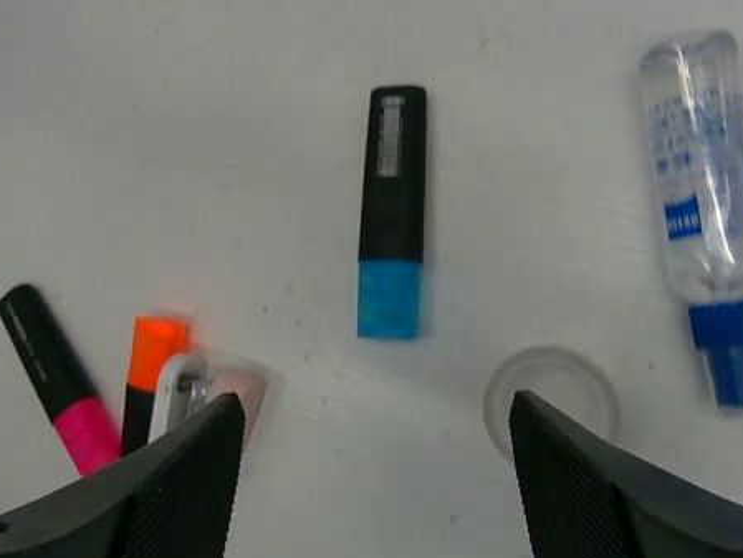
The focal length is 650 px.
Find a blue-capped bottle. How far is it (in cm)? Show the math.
Position in the image: (692, 95)
Endpoints: (686, 33), (737, 406)
Size in the image = √((737 − 686)² + (406 − 33)²) = 376 px
Actual size ≈ 12.8 cm
Depth = focal length × actual size / size in the image = 650 × 12.8 / 376 = 22.1 cm
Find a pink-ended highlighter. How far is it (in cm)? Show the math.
Position in the image: (85, 428)
Endpoints: (35, 389), (80, 365)
Size in the image = √((80 − 35)² + (389 − 365)²) = 51 px
Actual size ≈ 2.5 cm
Depth = focal length × actual size / size in the image = 650 × 2.5 / 51 = 31.9 cm
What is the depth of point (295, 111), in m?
0.293
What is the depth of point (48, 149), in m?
0.337
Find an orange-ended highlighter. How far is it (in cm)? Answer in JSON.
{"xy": [159, 336], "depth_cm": 30.2}
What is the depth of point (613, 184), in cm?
25.2
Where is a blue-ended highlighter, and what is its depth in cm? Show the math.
Position in the image: (394, 161)
Endpoints: (387, 339), (398, 87)
Size in the image = √((398 − 387)² + (339 − 87)²) = 252 px
Actual size ≈ 10.3 cm
Depth = focal length × actual size / size in the image = 650 × 10.3 / 252 = 26.6 cm
